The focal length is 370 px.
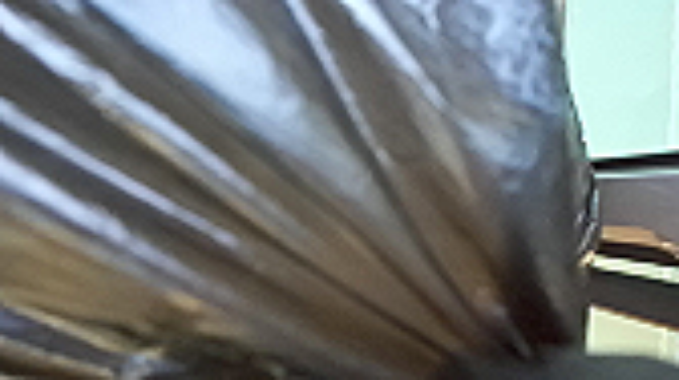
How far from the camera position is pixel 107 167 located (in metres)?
0.088

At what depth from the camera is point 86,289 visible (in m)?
0.094

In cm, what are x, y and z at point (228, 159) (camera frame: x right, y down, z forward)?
(-2.9, -0.8, 9.6)

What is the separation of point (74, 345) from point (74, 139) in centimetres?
5.9

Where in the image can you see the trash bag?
[305, 183]

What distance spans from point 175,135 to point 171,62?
0.017 metres

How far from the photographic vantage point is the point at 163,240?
93mm

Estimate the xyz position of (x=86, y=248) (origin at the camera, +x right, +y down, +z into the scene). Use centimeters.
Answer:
(-6.2, 1.4, 9.0)

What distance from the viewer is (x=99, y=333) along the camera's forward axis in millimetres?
101

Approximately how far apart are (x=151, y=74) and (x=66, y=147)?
0.025 m

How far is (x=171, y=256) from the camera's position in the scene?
0.310 ft

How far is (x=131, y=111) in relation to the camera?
8.8 cm

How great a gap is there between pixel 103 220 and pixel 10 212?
1.8cm

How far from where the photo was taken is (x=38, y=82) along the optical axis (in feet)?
0.266

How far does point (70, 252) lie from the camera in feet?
0.293
